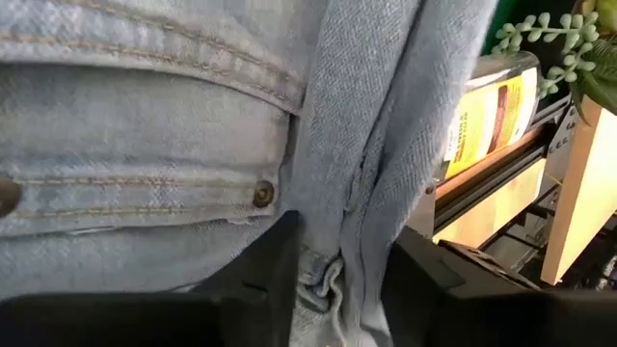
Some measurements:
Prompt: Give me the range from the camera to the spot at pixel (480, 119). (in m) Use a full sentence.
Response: The distance from the camera to the spot at pixel (480, 119) is 0.236 meters.

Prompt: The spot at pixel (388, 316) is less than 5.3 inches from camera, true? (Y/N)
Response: Y

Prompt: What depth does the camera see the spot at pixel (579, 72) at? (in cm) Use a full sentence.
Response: Looking through the camera, the spot at pixel (579, 72) is about 26.3 centimeters away.

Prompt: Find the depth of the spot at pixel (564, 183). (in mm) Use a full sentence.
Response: The depth of the spot at pixel (564, 183) is 559 millimeters.

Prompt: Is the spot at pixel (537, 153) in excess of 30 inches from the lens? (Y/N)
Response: N

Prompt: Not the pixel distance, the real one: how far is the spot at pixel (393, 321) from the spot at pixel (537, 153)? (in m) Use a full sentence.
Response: The distance separating the spot at pixel (393, 321) and the spot at pixel (537, 153) is roughly 0.421 meters.

